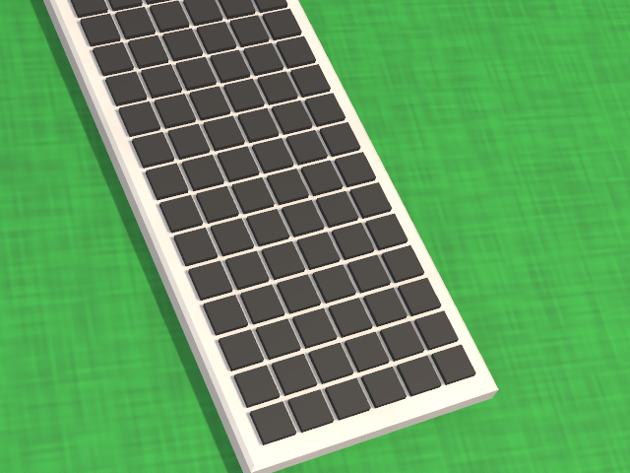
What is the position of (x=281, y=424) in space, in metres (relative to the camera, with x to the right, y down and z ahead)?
(-0.015, 0.084, 0.650)

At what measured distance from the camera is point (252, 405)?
654mm

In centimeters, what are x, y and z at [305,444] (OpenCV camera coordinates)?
(-0.4, 9.3, 65.1)

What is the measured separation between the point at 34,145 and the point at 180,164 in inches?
2.86

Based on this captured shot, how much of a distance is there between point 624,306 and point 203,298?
223 mm

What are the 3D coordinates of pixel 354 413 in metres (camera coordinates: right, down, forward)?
(0.018, 0.080, 0.662)

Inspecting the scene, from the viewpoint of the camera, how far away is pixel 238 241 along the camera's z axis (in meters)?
0.694

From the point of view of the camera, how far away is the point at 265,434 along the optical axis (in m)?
0.646

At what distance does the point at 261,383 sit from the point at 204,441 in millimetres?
37

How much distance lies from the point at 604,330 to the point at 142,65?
270mm

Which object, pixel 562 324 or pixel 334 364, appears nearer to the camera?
pixel 334 364

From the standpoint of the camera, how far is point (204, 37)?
75.2 centimetres

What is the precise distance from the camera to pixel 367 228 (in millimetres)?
718

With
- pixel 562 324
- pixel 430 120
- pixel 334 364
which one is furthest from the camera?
pixel 430 120

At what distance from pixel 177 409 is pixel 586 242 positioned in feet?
0.790

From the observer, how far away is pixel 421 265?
2.345 feet

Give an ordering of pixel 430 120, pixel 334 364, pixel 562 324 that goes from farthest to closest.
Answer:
pixel 430 120 > pixel 562 324 > pixel 334 364

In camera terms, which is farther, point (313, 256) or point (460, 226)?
point (460, 226)

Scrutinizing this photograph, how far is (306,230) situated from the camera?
70.6 cm

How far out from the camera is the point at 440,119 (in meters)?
0.783

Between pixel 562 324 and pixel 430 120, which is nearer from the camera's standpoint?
pixel 562 324

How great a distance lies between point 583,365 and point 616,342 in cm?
2.5

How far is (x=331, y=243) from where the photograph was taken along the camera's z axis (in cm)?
70.6
